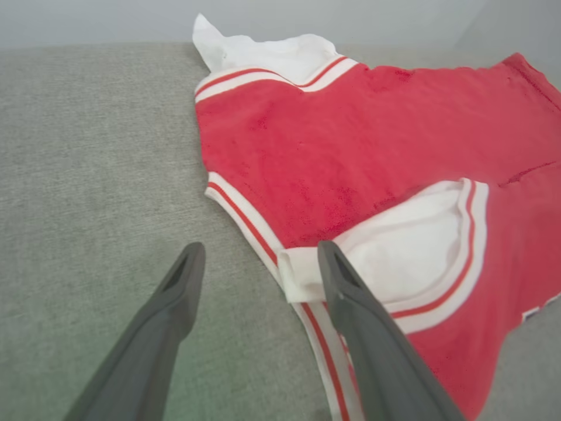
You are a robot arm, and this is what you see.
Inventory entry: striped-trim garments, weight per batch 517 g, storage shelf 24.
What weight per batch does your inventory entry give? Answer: The entry gives a weight of 517 g per batch.
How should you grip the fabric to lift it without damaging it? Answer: Pinch an edge gently and lift slowly.
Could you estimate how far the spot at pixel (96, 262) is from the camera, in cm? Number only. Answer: 13.5
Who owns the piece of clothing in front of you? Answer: I can't tell from the photo who owns it.
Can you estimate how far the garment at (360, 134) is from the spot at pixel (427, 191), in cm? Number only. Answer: 6.9
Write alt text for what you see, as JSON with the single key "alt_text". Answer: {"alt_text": "A crumpled red garment with white, red-striped trim lies on a grey surface near two dark gripper fingers."}
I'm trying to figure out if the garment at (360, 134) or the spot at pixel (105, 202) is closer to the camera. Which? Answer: spot at pixel (105, 202)
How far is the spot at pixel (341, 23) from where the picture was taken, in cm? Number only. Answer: 46.4
